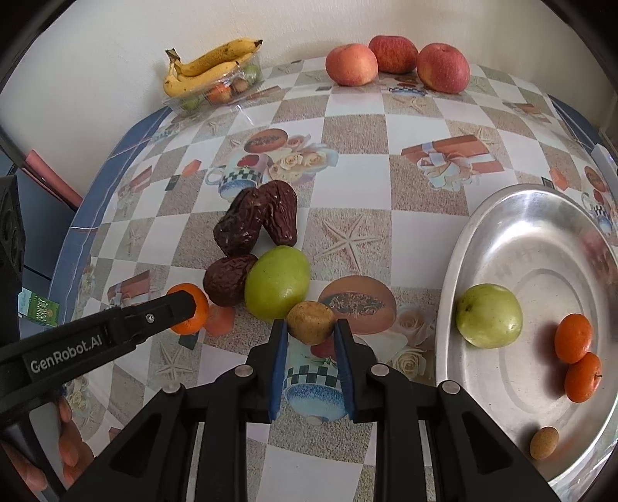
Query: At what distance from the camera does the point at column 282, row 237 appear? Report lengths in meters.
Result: 0.16
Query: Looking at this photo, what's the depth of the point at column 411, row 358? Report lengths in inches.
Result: 5
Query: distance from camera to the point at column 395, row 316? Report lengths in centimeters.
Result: 14
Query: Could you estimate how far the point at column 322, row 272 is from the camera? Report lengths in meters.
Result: 0.16
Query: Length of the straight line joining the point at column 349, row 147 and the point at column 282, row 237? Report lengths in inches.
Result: 4
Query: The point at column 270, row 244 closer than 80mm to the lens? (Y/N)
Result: N
